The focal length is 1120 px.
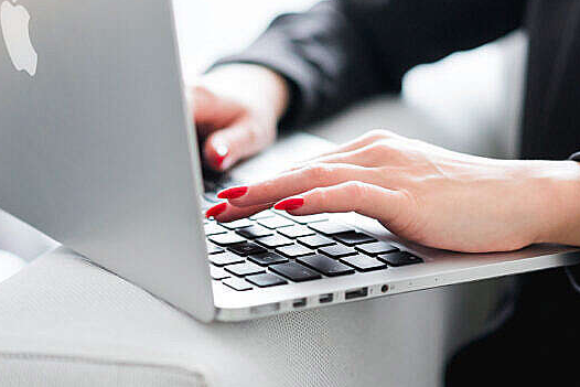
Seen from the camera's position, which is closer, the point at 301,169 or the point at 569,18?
the point at 301,169

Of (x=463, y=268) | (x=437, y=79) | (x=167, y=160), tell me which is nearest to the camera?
(x=167, y=160)

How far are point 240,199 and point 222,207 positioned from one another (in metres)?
0.02

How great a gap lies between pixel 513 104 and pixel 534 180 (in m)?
0.67

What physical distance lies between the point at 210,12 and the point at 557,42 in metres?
1.18

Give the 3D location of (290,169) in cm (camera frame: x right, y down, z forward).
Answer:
(0, -2, 72)

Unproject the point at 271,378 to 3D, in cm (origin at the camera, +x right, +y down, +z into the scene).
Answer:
(-1, 10, 61)

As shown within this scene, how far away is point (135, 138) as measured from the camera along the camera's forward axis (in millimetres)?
579

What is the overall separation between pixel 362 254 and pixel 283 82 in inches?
13.9

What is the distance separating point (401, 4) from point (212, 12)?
1064 millimetres

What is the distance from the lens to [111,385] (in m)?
0.58

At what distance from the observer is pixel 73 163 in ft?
2.19

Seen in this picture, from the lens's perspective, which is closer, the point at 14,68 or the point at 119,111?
the point at 119,111

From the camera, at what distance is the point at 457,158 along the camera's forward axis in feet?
2.44

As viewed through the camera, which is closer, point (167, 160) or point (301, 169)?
point (167, 160)

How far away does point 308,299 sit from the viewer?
601 millimetres

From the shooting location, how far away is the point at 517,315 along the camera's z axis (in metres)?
1.06

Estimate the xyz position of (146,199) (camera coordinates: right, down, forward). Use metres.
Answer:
(-0.08, 0.00, 0.59)

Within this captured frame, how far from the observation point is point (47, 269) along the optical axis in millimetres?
697

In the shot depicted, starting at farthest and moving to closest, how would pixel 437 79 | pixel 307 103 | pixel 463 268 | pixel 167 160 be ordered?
pixel 437 79, pixel 307 103, pixel 463 268, pixel 167 160

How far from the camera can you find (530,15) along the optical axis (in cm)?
113

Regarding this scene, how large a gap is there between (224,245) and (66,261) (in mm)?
102

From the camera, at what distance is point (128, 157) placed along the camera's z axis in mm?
593
